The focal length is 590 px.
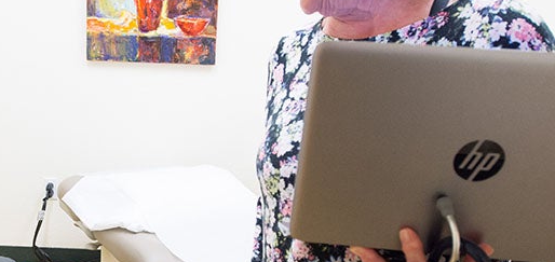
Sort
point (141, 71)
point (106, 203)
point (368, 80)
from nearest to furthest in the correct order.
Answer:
point (368, 80), point (106, 203), point (141, 71)

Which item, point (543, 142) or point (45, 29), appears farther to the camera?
point (45, 29)

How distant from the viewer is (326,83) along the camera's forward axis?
0.62 metres

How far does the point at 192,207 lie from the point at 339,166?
1.60 meters

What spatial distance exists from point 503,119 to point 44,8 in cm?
223

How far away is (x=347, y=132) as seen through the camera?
642mm

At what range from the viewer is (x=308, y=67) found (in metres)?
0.91

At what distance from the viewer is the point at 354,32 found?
0.89 meters

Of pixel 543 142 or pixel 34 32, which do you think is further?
pixel 34 32

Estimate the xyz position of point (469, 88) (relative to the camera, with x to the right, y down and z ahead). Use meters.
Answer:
(0.18, -0.04, 0.64)

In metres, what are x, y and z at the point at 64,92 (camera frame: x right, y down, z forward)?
(-0.96, -0.18, 2.53)

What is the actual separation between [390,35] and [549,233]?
311mm

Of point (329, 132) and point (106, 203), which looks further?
point (106, 203)

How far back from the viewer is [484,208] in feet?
2.24

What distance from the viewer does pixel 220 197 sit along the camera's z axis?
2.31 meters

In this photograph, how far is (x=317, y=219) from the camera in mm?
674

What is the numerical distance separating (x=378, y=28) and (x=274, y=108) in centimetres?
19

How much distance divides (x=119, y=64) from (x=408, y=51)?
83.3 inches

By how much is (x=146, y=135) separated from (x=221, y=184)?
1.61ft

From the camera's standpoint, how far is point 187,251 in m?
1.91

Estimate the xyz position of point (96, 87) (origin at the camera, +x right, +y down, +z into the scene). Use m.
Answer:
(-0.82, -0.20, 2.56)

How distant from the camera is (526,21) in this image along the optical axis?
78 centimetres

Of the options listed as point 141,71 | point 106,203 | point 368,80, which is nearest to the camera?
point 368,80
